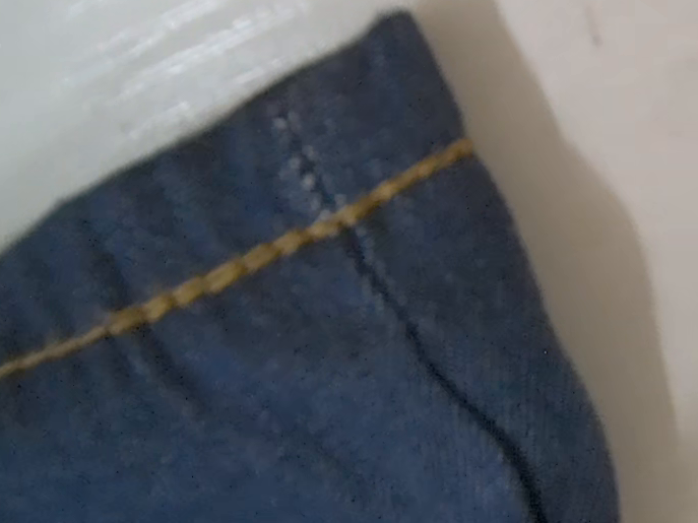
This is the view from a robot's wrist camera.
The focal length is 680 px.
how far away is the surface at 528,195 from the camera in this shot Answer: 7.1 cm.
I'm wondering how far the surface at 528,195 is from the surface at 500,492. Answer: 3.4 cm.
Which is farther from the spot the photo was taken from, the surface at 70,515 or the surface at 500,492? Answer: The surface at 70,515.
